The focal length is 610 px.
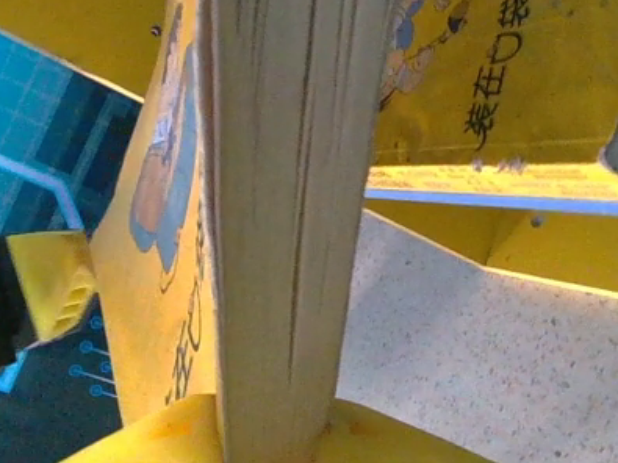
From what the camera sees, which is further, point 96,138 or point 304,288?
point 96,138

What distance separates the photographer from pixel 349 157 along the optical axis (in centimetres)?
6.1

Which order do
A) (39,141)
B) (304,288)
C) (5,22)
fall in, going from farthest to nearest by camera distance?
(39,141), (5,22), (304,288)

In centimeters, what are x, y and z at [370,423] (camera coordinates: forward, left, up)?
(8.1, -0.8, -2.5)

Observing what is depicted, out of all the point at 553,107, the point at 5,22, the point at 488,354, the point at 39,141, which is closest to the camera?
the point at 553,107

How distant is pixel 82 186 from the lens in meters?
0.806

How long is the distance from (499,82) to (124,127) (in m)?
0.685

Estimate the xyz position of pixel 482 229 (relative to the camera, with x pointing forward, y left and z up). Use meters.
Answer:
(0.420, -0.115, 0.002)

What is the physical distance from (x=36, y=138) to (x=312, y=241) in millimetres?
804

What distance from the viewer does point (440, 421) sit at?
1.376 ft

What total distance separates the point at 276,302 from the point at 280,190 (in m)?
0.012

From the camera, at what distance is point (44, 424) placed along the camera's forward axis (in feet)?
2.744

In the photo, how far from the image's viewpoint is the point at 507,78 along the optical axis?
214mm

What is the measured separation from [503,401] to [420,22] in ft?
0.763

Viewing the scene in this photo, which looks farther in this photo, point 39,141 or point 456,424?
point 39,141

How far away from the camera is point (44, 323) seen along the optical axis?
296 millimetres

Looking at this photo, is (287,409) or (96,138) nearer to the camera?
(287,409)

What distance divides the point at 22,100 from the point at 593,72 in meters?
0.743

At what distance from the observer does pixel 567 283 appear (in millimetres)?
364

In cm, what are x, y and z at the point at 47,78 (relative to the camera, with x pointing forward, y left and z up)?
(76.7, 34.1, 19.9)

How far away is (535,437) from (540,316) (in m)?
0.071

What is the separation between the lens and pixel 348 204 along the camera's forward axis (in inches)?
2.49

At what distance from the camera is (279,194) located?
0.197 ft
